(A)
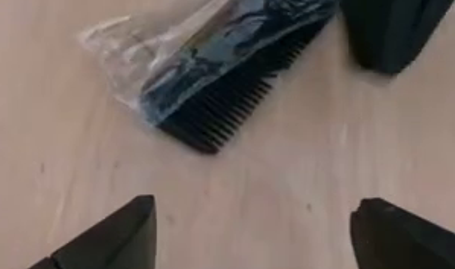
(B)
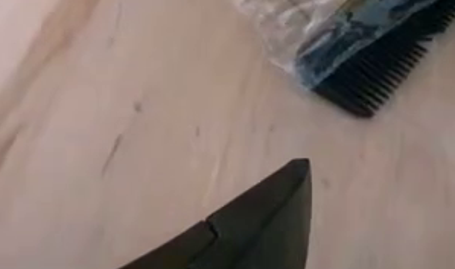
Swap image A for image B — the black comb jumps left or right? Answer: Right
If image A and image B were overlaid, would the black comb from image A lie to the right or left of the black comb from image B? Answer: Left
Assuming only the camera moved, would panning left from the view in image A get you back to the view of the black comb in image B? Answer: Yes
